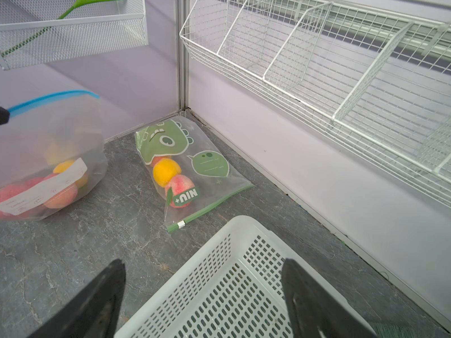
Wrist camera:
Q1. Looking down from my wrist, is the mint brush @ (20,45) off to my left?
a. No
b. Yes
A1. b

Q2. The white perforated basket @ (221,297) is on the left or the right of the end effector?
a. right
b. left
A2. a

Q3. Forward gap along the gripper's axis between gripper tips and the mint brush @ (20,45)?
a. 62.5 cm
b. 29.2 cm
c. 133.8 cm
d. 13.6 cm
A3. b

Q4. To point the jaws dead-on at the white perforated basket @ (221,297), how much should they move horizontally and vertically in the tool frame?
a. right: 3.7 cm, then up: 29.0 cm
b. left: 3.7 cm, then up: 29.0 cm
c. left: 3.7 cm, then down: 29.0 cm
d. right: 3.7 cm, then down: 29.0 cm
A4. d

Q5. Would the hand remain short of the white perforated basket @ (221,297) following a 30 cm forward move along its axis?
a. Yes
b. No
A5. b

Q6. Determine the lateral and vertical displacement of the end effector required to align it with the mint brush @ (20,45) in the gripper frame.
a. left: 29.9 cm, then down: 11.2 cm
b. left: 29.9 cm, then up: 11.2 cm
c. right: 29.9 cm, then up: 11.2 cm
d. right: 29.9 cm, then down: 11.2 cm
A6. b

